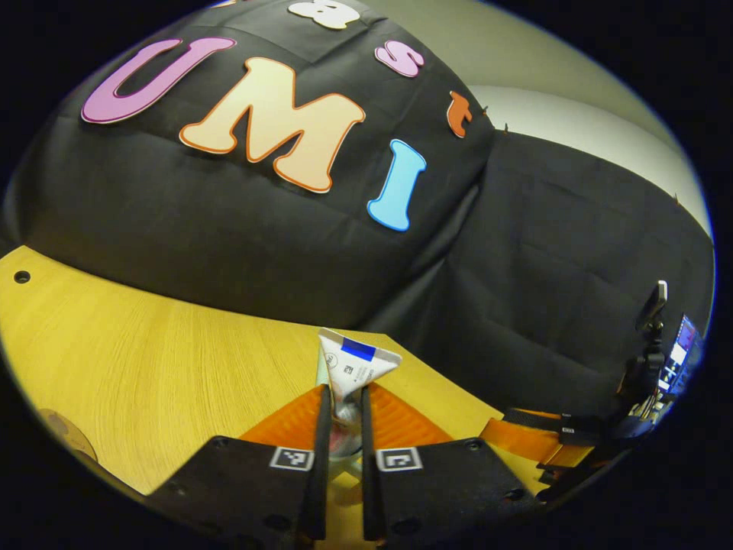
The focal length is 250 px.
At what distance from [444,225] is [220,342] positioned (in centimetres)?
72.6

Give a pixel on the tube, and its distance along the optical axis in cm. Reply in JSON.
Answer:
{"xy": [352, 370], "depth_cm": 13.6}

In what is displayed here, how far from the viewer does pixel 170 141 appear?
0.264 meters

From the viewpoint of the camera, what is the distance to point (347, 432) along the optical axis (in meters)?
0.118

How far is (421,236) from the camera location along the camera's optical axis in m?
0.694

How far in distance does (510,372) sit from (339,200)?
2.402ft

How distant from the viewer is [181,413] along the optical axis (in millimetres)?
153

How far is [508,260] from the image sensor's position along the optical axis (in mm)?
685

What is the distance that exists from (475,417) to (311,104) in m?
0.799

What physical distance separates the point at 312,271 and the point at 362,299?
17.5cm

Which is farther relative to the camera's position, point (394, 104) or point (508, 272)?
point (508, 272)

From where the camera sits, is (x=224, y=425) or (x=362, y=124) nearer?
(x=224, y=425)

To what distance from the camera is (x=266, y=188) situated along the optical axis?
41.8 cm

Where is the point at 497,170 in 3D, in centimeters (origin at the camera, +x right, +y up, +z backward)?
(49.3, 44.2, -74.3)

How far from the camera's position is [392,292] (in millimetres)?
713

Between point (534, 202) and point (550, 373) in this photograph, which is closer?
point (550, 373)

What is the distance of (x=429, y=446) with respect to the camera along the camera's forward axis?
6.7cm

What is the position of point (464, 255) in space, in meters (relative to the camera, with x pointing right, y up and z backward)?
(0.332, 0.076, -0.777)
